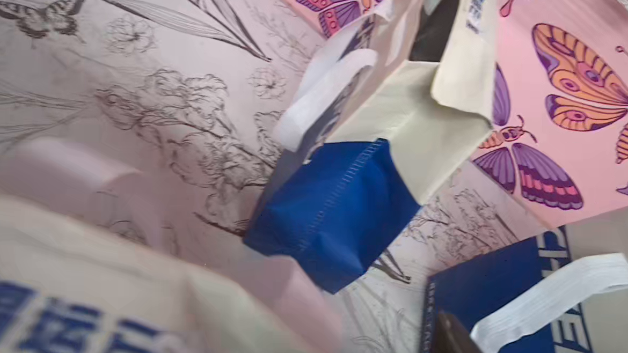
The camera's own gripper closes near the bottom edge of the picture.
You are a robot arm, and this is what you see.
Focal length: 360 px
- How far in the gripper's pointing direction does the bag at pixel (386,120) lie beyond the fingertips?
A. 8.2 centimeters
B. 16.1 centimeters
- B
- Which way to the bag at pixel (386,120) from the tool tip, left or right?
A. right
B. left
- A
